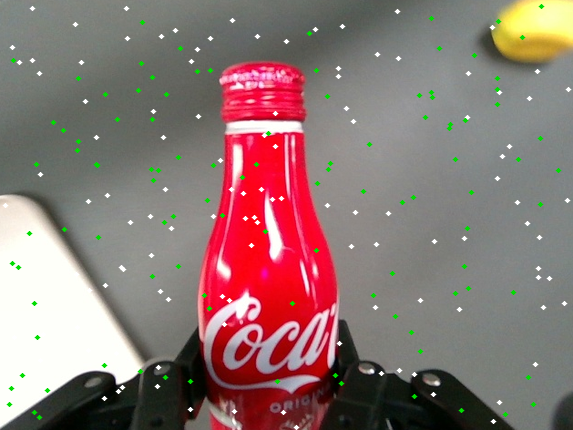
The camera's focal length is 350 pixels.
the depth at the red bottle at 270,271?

Somewhere near 3.9 inches.

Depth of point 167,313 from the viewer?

Depth: 15.2 inches.

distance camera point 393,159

Depth: 14.9 inches.

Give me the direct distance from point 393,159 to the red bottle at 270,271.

About 12.4 inches apart.

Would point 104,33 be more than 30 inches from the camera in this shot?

No.

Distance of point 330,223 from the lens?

Its depth is about 15.1 inches.

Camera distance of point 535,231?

It's roughly 15.5 inches from the lens.

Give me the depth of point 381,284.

About 15.5 inches.

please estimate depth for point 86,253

About 15.0 inches.

